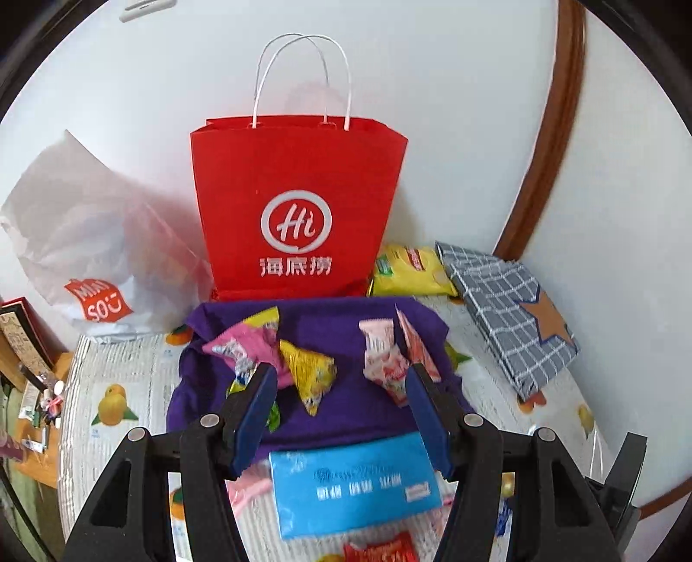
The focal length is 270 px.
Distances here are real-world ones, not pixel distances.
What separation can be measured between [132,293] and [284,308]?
0.211 m

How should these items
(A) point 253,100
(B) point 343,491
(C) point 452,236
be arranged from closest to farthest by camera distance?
(B) point 343,491 < (A) point 253,100 < (C) point 452,236

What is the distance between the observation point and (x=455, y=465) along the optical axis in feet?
0.198

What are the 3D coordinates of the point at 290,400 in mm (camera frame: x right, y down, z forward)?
(-60, 120, 299)

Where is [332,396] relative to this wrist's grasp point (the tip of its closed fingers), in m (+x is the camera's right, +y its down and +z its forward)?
(-0.011, 0.084, 0.181)

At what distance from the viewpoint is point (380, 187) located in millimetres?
281

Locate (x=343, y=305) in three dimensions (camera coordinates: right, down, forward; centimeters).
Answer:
(0.3, 0.8, 38.7)

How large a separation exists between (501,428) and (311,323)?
32.2 cm

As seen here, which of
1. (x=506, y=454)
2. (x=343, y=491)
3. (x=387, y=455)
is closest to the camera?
(x=506, y=454)

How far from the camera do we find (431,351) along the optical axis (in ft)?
1.151

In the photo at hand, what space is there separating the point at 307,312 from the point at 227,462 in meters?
0.322

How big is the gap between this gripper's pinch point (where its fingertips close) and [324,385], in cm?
15.9

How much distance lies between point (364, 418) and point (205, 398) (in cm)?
19.2

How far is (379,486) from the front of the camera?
0.193 m

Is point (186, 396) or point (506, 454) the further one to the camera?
point (186, 396)

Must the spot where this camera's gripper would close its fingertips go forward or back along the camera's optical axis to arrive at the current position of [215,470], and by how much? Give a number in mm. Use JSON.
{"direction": "back", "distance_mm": 77}

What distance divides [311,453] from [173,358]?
23.4cm

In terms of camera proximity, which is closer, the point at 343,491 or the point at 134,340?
the point at 343,491

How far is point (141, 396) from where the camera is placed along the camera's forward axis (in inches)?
10.23

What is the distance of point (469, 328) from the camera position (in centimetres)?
43.0

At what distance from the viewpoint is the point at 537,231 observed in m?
0.525

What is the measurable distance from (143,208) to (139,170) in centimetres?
10.3

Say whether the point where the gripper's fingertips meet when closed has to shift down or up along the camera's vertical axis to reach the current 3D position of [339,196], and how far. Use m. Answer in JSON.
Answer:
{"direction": "up", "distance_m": 0.151}

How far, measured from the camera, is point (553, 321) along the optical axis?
0.439 m

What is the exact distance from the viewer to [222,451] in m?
0.064

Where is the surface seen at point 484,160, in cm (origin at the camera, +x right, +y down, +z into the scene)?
(29.8, -29.1, 43.8)

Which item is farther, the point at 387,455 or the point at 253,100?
the point at 253,100
